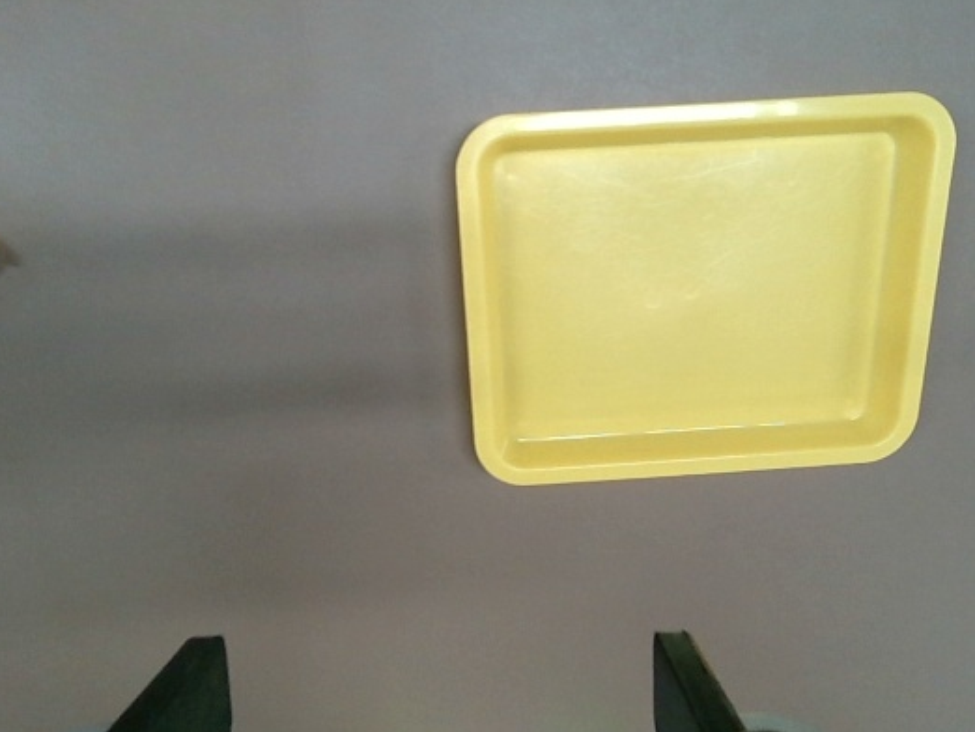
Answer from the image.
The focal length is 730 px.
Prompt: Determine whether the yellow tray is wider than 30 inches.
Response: No.

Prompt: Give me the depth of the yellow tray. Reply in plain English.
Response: 20.9 inches.

